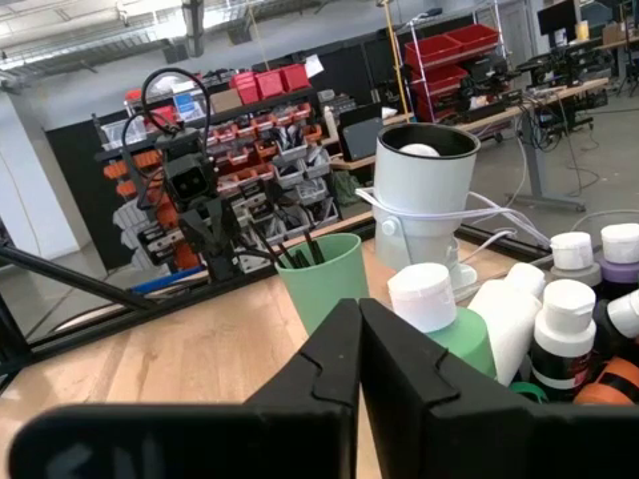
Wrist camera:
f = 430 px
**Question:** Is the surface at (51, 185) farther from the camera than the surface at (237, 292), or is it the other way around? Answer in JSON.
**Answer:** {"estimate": "surface at (51, 185)"}

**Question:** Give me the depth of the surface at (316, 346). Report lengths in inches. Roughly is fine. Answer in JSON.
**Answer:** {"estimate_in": 3}

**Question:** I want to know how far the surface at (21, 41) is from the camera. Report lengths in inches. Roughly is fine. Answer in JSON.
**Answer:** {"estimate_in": 151}

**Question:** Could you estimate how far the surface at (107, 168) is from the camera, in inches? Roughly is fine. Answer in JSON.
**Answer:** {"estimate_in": 97}

